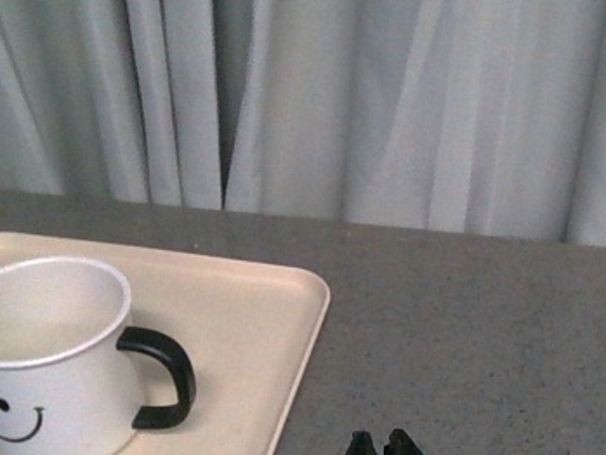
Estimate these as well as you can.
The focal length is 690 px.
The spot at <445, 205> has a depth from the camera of 57 cm.
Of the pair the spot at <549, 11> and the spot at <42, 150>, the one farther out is the spot at <42, 150>.
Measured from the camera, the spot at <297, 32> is 54 cm away.
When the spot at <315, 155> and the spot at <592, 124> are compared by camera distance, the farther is the spot at <315, 155>.
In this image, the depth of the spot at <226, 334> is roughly 47 cm.
